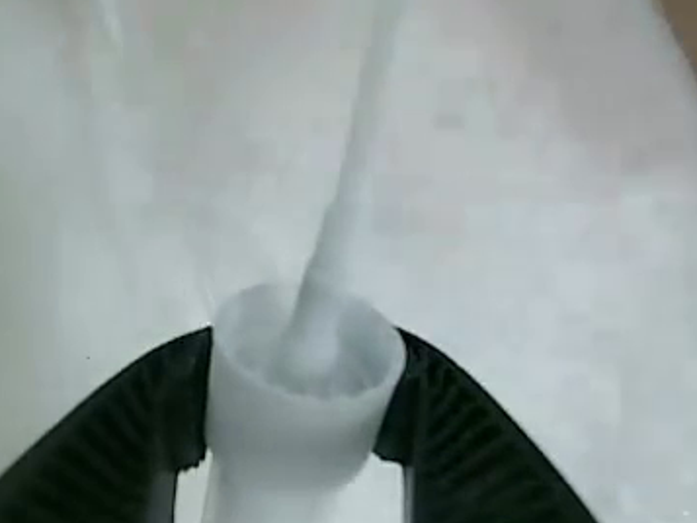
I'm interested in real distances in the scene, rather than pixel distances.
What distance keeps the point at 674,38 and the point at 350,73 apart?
0.228 ft

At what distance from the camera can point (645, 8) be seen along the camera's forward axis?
188mm

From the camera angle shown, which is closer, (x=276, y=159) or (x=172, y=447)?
(x=172, y=447)

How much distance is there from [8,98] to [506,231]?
4.31 inches

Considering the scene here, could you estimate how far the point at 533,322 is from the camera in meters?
0.20

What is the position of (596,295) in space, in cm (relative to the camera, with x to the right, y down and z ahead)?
(5.6, 0.8, 20.1)

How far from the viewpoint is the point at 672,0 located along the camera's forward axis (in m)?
0.18

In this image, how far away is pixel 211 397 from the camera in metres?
0.13

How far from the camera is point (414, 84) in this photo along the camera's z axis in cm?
18.7

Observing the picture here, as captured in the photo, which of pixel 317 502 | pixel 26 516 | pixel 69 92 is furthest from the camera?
pixel 69 92

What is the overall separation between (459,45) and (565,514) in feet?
0.38

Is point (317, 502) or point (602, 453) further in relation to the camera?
point (602, 453)

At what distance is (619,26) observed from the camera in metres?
0.19

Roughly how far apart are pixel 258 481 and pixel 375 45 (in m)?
0.10

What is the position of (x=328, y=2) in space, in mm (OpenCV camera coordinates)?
(-4, -53, 181)

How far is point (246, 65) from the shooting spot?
0.18 metres

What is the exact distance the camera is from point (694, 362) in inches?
8.12

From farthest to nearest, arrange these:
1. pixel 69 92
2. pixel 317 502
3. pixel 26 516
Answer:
pixel 69 92
pixel 317 502
pixel 26 516

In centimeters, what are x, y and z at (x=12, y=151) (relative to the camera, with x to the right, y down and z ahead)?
(-7.0, -2.3, 18.2)

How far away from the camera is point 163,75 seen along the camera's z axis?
182 mm

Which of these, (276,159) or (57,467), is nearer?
(57,467)

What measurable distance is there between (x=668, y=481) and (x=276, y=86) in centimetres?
13.1

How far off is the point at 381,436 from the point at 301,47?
3.55 inches
